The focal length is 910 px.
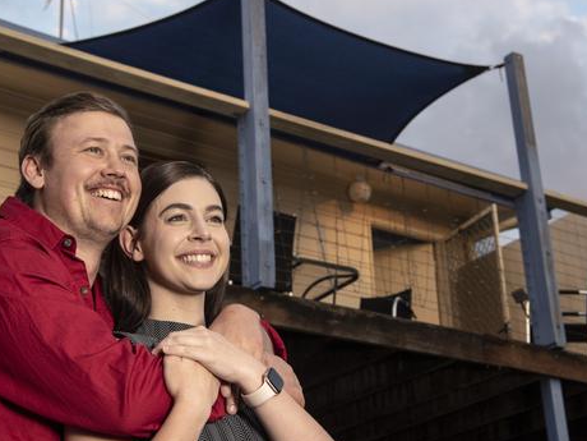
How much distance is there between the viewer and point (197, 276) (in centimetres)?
223

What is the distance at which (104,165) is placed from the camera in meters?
2.09

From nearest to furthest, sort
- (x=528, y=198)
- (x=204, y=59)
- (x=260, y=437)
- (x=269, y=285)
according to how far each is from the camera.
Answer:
(x=260, y=437), (x=269, y=285), (x=528, y=198), (x=204, y=59)

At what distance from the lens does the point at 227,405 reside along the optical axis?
201 cm

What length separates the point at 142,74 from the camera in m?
4.85

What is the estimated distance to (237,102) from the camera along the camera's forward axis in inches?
203

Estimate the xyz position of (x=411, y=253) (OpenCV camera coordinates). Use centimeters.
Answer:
(139, 39, 1067)

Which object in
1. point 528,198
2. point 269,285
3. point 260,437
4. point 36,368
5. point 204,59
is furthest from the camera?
point 204,59

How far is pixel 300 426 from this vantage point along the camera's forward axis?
199 cm

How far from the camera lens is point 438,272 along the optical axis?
10.6m

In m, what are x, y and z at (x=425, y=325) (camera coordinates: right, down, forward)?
(0.78, 0.62, 5.34)

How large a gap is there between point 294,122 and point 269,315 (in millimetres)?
1270

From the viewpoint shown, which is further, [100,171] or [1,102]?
[1,102]

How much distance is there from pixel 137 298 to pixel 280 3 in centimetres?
506

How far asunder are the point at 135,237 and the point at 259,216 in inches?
99.2

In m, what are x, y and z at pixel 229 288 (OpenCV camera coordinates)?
(-0.32, 0.34, 4.52)

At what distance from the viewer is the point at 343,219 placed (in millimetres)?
9933

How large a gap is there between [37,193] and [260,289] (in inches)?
106

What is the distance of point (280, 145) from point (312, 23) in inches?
82.3

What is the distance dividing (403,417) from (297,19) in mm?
3167

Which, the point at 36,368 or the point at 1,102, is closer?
the point at 36,368

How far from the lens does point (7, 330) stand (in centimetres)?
173
